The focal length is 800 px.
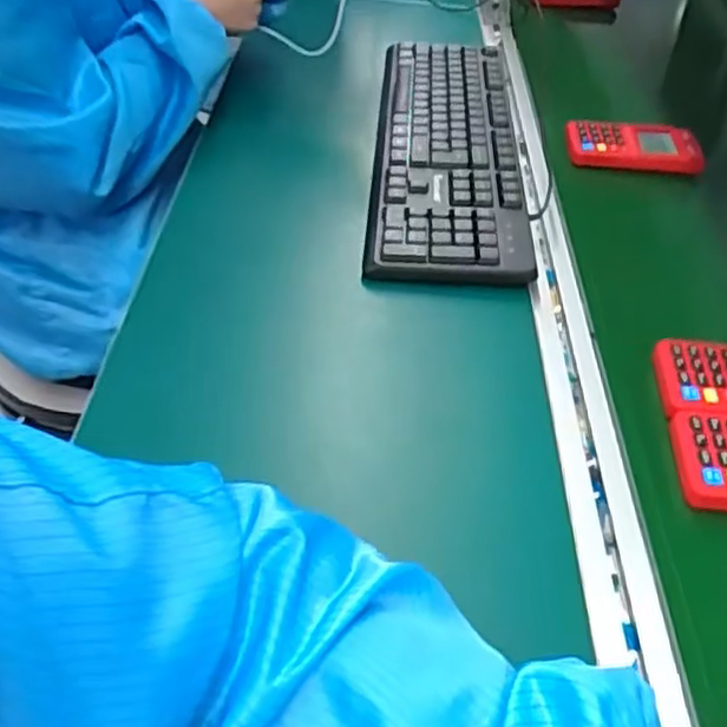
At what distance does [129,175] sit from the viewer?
0.773 meters

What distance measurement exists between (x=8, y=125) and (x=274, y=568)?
0.470 meters

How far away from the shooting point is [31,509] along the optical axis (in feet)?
0.912

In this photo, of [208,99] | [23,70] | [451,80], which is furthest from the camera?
[451,80]

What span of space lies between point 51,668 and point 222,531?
7.3cm

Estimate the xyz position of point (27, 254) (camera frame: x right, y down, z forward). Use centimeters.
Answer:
(-32.8, -11.1, 82.4)

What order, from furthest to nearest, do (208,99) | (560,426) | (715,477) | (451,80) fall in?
(451,80) > (208,99) > (560,426) > (715,477)

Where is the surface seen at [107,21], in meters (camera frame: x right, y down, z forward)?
(-0.250, -0.336, 0.781)

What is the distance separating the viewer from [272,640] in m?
0.323

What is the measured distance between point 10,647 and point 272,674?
0.094 metres

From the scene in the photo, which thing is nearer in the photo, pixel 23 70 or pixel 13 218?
pixel 23 70

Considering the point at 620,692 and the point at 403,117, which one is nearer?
the point at 620,692

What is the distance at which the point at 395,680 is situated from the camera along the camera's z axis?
1.080 feet

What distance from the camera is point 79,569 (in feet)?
0.916

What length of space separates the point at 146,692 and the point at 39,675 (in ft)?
0.125

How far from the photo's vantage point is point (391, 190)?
70.5cm

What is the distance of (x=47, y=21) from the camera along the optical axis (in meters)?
0.636

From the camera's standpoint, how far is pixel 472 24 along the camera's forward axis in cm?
105.8

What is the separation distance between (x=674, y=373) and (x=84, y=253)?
57.7 centimetres

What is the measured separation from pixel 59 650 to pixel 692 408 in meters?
0.409

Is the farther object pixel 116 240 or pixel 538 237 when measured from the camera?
pixel 116 240

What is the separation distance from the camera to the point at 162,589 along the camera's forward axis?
298 millimetres

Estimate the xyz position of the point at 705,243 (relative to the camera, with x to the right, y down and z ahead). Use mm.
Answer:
(748, -260, 1653)
